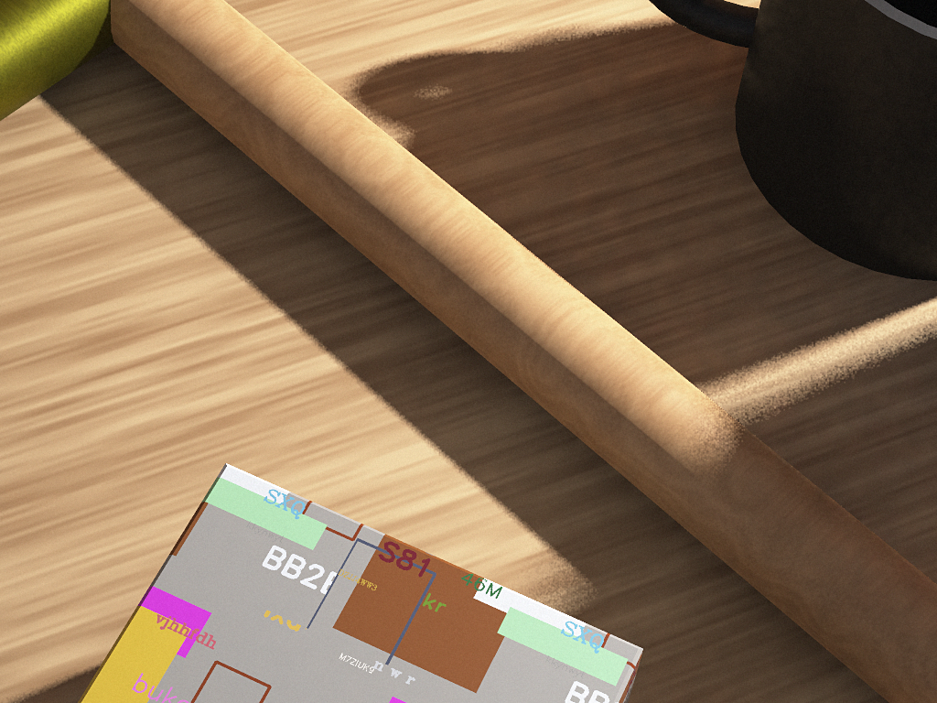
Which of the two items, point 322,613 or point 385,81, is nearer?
point 322,613

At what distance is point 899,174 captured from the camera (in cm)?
47.3

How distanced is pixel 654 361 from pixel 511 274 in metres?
0.037

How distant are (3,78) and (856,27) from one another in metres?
0.197

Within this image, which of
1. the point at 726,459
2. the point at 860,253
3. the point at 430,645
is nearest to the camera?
the point at 430,645

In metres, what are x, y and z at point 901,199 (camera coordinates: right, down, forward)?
(0.098, -0.034, 0.479)

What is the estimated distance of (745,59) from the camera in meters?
0.537

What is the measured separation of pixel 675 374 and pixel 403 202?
0.073 metres

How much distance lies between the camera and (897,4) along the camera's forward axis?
21.43 inches

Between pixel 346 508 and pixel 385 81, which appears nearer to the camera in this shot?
pixel 346 508

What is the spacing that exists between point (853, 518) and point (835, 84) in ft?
0.314

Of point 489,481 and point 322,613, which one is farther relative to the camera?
point 489,481

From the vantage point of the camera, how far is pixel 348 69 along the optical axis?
528 mm

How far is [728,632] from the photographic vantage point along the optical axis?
1.480 ft

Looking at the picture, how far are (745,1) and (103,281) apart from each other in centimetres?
18.1

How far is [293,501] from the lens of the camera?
1.286ft

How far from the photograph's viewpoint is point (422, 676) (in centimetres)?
37.5

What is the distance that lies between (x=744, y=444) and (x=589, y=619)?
4.9 cm

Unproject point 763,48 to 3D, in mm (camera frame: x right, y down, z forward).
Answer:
(68, -70, 492)

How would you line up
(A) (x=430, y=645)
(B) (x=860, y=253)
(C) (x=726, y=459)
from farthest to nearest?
1. (B) (x=860, y=253)
2. (C) (x=726, y=459)
3. (A) (x=430, y=645)

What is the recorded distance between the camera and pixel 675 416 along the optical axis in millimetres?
449

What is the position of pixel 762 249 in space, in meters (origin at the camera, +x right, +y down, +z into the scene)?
(0.070, -0.024, 0.505)

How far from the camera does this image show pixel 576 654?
37.8 centimetres
